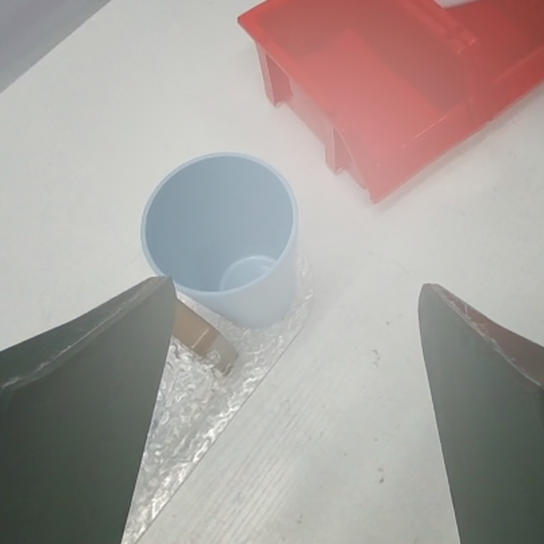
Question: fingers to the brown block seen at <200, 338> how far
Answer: 183 mm

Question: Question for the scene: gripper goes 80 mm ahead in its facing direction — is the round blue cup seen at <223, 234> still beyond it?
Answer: yes

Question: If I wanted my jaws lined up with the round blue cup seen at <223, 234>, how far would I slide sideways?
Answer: 59 mm left

